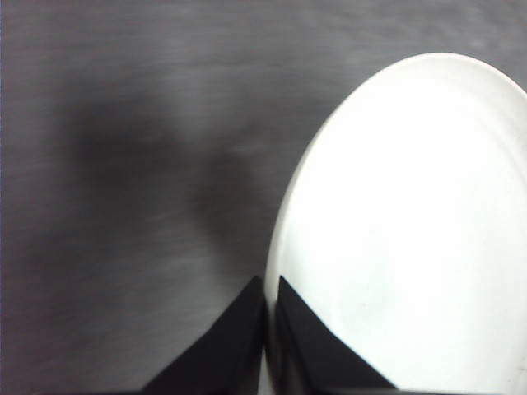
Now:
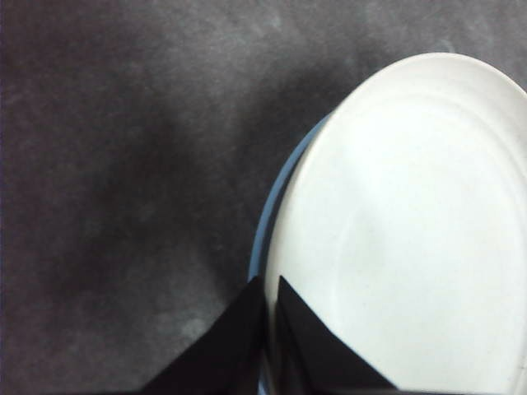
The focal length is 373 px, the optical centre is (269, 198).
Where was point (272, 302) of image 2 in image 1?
on the gripper
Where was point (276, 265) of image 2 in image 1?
moved
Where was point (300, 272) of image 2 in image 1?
moved
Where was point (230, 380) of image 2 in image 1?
on the gripper
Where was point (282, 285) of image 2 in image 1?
on the gripper
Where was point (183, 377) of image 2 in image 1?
on the gripper
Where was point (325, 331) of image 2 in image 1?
on the gripper
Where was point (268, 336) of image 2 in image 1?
on the gripper
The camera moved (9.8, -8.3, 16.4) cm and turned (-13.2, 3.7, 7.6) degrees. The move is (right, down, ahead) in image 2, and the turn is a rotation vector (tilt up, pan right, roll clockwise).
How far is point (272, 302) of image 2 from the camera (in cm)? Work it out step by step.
Match in image 1: it moves with the camera, so can't triangulate
Depth ≈ 10.1 cm
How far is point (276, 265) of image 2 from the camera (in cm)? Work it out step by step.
Match in image 1: it moved, so can't triangulate
Depth ≈ 10.8 cm
